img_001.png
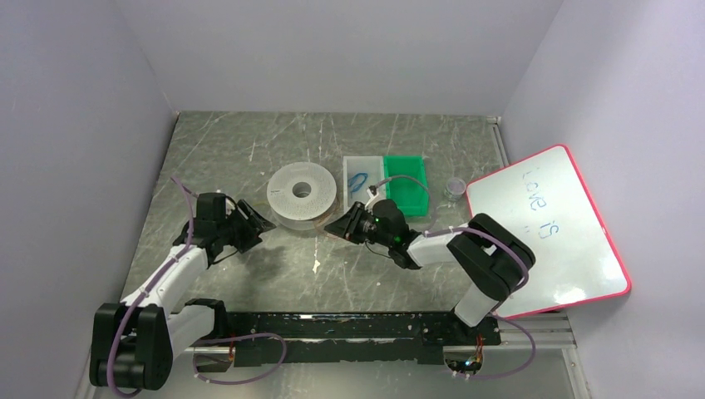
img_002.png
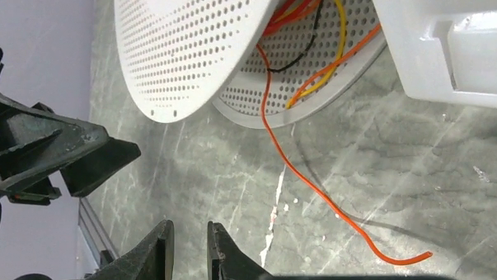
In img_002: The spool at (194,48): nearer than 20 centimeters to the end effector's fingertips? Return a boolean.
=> True
